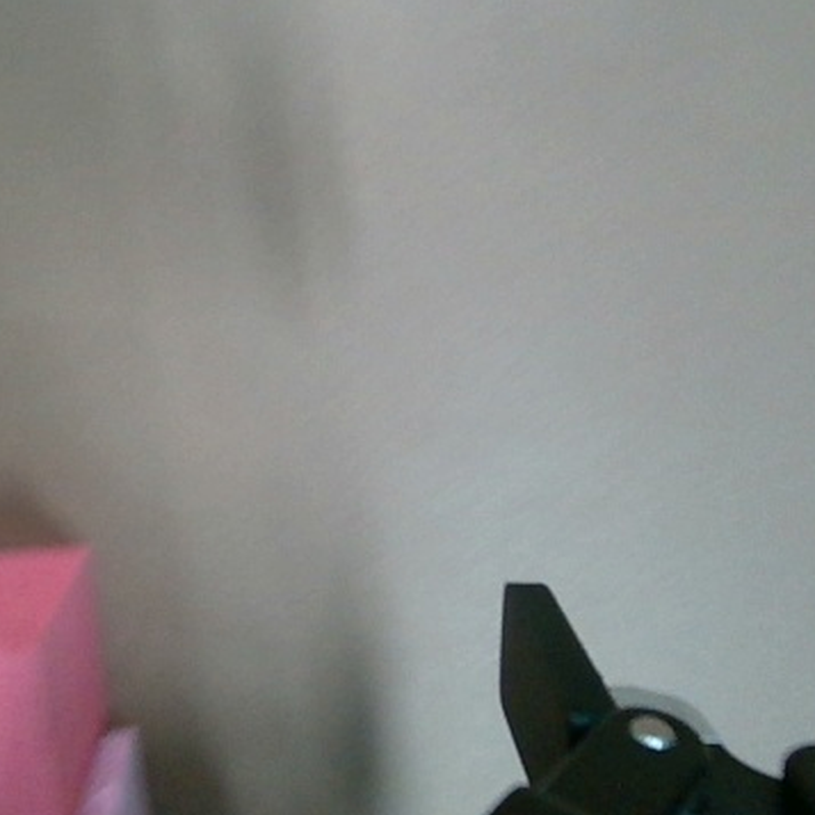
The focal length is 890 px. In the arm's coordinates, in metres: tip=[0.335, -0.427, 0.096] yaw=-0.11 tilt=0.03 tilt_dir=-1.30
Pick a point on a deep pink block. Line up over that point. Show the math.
Deep pink block: at (21, 756)
Going straight down, the gripper lands at: (262, 457)
Gap right in the picture ≈ -0.056 m
Gap up in the picture ≈ -0.051 m
Picture right, in the arm's axes = (cos(yaw), sin(yaw)) = (cos(-0.11), sin(-0.11)) = (0.994, -0.110)
Picture up, in the arm's axes = (-sin(yaw), cos(yaw)) = (0.110, 0.994)
Move = gap right · picture right + gap up · picture up = -0.056 · (0.994, -0.110) + (-0.051) · (0.110, 0.994) = (-0.061, -0.045) m
Goal = tip + move = (0.335, -0.427) + (-0.061, -0.045) = (0.274, -0.472) m
Distance to move = √((-0.061)² + (-0.045)²) = 0.076 m
Lined up to begin with (within 0.02 m)? 0.076 ≥ 0.02, so no
